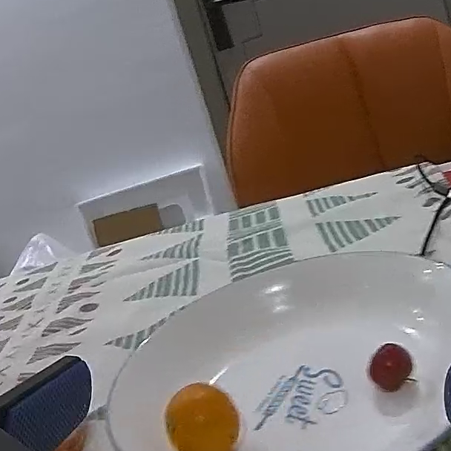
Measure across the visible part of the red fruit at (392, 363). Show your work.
Real span ≈ 2.3 cm
Edges: (374, 382), (406, 350)
Apparent span = √((406 − 374)² + (382 − 350)²) = 45 px
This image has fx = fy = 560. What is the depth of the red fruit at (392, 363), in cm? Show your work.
Depth = focal length × real span ÷ apparent span = 560 × 2.3 ÷ 45 = 28.6 cm
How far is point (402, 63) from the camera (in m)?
0.856
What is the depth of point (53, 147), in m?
1.833
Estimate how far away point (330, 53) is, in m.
0.882
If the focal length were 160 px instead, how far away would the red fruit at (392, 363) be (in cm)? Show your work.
Depth = focal length × real span ÷ apparent span = 160 × 2.3 ÷ 45 = 8.2 cm
